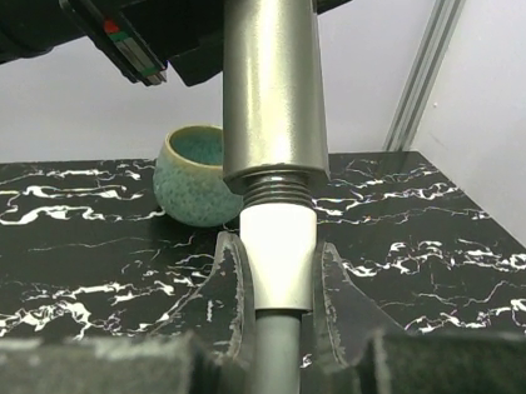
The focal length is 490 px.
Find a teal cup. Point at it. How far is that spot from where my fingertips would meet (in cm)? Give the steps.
Where the fingertips would meet: pixel (289, 249), depth ≈ 14.9 cm
Teal cup: pixel (192, 191), depth ≈ 49.9 cm
Forward = object depth - fingertip depth = 49.9 - 14.9 = 35.0 cm
Right of the fingertips ≈ -10.3 cm
Down from the fingertips ≈ -1.3 cm
Total distance = √(forward² + right² + down²) = √(35.0² + (-10.3)² + (-1.3)²) = 36.5 cm
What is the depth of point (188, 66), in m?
0.197
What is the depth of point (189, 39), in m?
0.185
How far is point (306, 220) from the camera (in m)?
0.135
